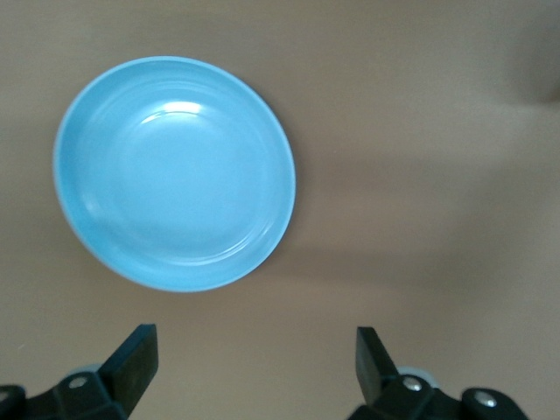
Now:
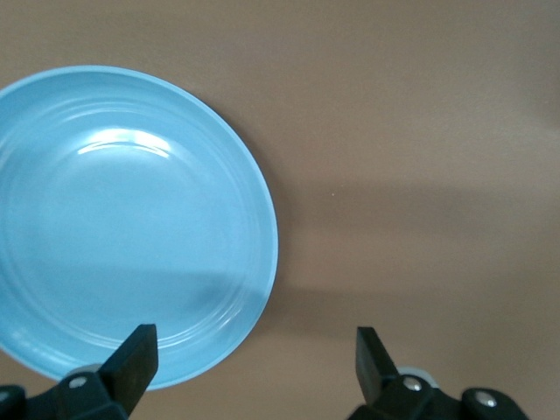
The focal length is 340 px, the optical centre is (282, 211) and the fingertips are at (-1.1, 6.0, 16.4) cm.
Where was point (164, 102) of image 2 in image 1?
[211, 81]
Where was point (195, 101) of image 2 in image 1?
[235, 81]
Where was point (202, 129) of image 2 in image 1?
[241, 101]
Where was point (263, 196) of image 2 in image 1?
[286, 153]
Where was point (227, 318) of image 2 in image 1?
[253, 244]
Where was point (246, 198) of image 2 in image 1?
[272, 155]
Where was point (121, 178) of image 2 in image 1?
[179, 139]
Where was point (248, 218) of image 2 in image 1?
[273, 170]
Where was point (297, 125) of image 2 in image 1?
[311, 100]
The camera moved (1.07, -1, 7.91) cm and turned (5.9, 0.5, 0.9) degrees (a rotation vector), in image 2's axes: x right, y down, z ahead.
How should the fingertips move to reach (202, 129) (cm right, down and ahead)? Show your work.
Same point in image 1: (241, 101)
Lens distortion: small
With the camera's turn undone = (241, 101) rotated by (-5.9, -0.5, -0.9) degrees = (238, 139)
Parallax in x = 238 - 202 = 36 px
Pixels from centre = 238 - 282 = -44 px
Depth = (focal length * move right - pixels from centre * move ahead) / parallax = (340 * 1.07 - (-44) * 7.91) / 36 = (363.8 - (-348.04)) / 36 = 711.84 / 36 = 19.8 cm
Right of the camera = (x - centre x) * depth / focal length = (202 - 282) * 19.8 / 340 = -4.7 cm
Down from the camera = (y - centre y) * depth / focal length = (129 - 211) * 19.8 / 340 = -4.8 cm
From the fingertips = (right, down, depth) - fingertips = (-4.7, -4.8, 19.8) - (-1.1, 6.0, 16.4) = (-3.6, -10.8, 3.4) cm
Is that point where the fingertips would close? no
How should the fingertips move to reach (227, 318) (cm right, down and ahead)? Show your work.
Same point in image 1: (253, 244)
Lens distortion: small
With the camera's turn undone = (253, 244) rotated by (-5.9, -0.5, -0.9) degrees = (250, 280)
Parallax in y = 280 - 318 = -38 px
Pixels from centre = 280 - 211 = 69 px
Depth = (focal length * move down - pixels from centre * move ahead) / parallax = (340 * (-1) - 69 * 7.91) / (-38) = (-340 - 545.79) / (-38) = -885.79 / (-38) = 23.3 cm
Right of the camera = (x - centre x) * depth / focal length = (227 - 282) * 23.3 / 340 = -3.8 cm
Down from the camera = (y - centre y) * depth / focal length = (318 - 211) * 23.3 / 340 = 7.3 cm
From the fingertips = (right, down, depth) - fingertips = (-3.8, 7.3, 23.3) - (-1.1, 6.0, 16.4) = (-2.7, 1.3, 6.9) cm
Is that point where the fingertips would close? no
